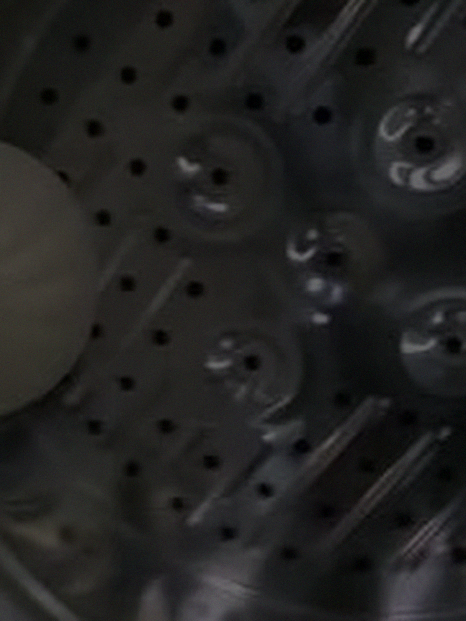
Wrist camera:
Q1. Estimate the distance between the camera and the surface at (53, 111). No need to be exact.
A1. 33 centimetres

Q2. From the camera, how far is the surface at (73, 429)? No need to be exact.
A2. 34 centimetres

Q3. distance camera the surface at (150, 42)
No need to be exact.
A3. 32 centimetres

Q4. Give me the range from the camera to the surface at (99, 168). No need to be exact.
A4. 33 centimetres

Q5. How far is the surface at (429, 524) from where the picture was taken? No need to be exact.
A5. 34 centimetres

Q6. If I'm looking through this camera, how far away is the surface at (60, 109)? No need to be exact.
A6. 33 centimetres

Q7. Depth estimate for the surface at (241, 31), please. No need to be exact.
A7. 31 centimetres

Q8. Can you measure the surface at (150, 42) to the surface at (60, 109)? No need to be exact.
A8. 4 centimetres

